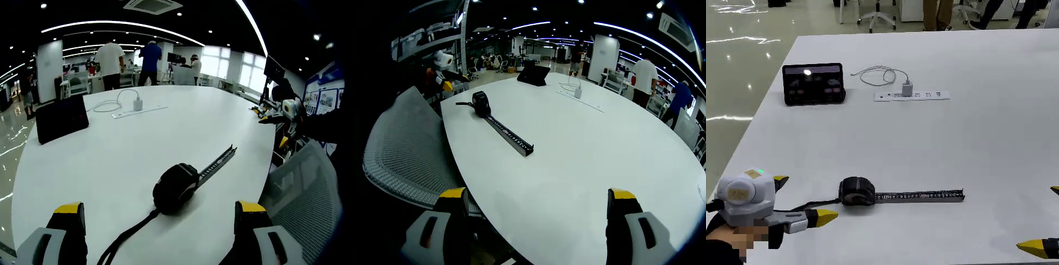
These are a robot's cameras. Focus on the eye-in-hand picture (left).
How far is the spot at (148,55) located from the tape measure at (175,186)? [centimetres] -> 291.3 centimetres
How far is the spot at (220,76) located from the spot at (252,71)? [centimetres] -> 160.3 centimetres
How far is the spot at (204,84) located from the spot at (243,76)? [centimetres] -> 190.7 centimetres
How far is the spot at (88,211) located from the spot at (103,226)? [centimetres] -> 4.5 centimetres
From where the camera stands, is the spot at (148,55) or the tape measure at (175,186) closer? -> the tape measure at (175,186)
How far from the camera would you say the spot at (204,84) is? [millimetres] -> 5599 millimetres
